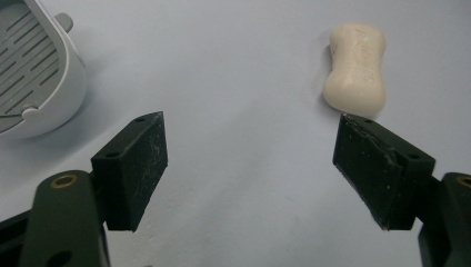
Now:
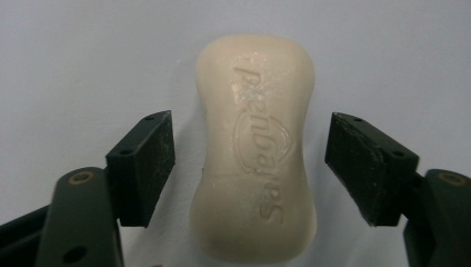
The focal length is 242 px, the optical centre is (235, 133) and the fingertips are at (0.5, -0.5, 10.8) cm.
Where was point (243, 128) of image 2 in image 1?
[357, 49]
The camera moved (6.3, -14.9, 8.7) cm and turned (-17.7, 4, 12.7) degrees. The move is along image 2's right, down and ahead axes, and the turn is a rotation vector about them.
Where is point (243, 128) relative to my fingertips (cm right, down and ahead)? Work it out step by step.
In image 1: (357, 49)
Lens distortion: small
Corrected for the turn = (357, 49) rotated by (17.7, -4, -12.7) degrees = (324, -72)
Shift in y = -72 − 128 = -200 px
Pixels from centre = -72 − 133 = -205 px
Depth = (focal length × move down − pixels from centre × move ahead) / shift = (242 × (-14.9) − (-205) × 8.7) / (-200) = (-3605.8 − (-1783.5)) / (-200) = -1822.3 / (-200) = 9.1 cm
Right of the camera = (x − centre x) × depth / focal length = (243 − 235) × 9.1 / 242 = 0.3 cm
Down from the camera = (y − centre y) × depth / focal length = (128 − 133) × 9.1 / 242 = -0.2 cm
Offset = (right, down, depth) − fingertips = (0.3, -0.2, 9.1) − (0.5, -0.5, 10.8) = (-0.2, 0.3, -1.7) cm
Between the fingers? yes
